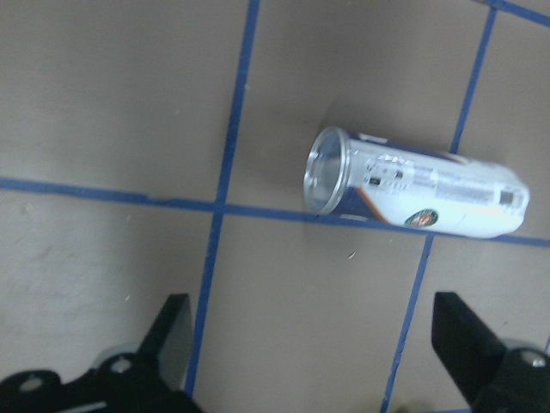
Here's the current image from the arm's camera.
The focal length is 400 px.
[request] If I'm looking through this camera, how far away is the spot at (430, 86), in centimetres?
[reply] 41.4 centimetres
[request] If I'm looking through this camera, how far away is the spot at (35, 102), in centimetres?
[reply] 32.0 centimetres
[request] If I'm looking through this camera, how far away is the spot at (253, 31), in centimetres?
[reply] 35.3 centimetres
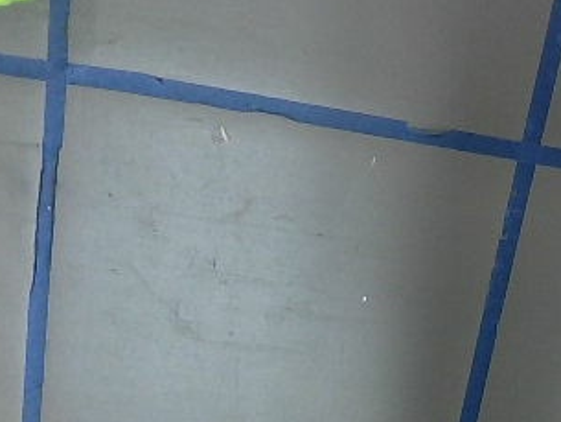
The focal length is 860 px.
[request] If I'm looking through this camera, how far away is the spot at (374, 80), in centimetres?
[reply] 43.4 centimetres
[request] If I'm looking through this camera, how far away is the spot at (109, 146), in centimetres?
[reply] 45.4 centimetres
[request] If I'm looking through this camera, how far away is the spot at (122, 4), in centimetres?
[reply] 43.9 centimetres
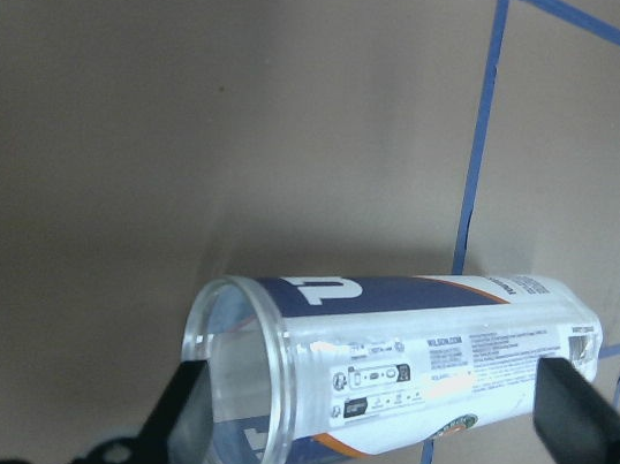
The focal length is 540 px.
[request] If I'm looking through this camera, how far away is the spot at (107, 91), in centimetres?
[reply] 19.9 centimetres
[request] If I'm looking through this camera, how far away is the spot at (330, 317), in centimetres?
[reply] 19.2 centimetres
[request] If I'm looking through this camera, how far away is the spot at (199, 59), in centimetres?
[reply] 21.5 centimetres
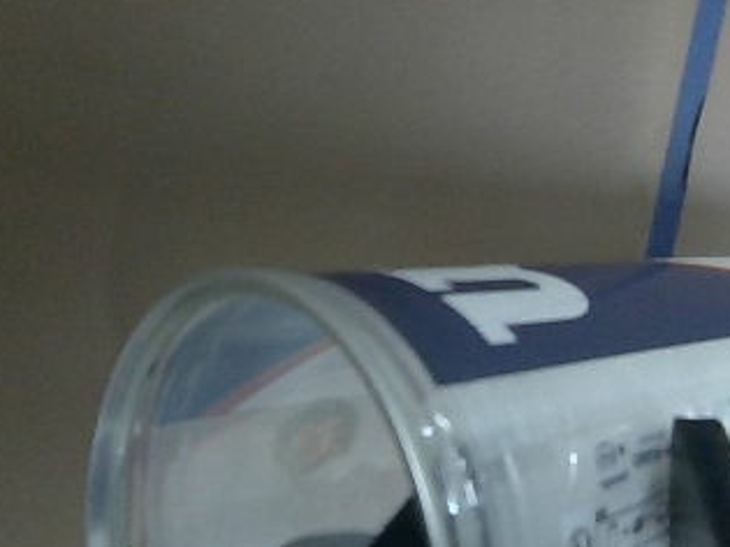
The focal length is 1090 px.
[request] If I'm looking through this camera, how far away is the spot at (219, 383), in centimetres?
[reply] 17.8 centimetres
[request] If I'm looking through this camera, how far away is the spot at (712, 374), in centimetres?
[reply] 17.1 centimetres
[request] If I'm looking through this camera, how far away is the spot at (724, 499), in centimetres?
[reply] 12.8 centimetres
